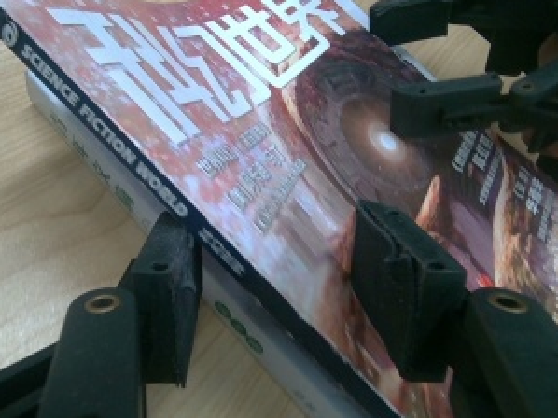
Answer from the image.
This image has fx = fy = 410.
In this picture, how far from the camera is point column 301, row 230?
In this image, the depth of point column 301, row 230 is roughly 0.113 m.
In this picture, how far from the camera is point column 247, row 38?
In this image, the depth of point column 247, row 38 is roughly 0.171 m.
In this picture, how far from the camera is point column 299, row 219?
In this image, the depth of point column 299, row 219 is roughly 0.117 m.
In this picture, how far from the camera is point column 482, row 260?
In this image, the depth of point column 482, row 260 is roughly 0.172 m.
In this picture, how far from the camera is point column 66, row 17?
In this image, the depth of point column 66, row 17 is roughly 0.094 m.
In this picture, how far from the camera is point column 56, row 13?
In this image, the depth of point column 56, row 13 is roughly 0.092 m.
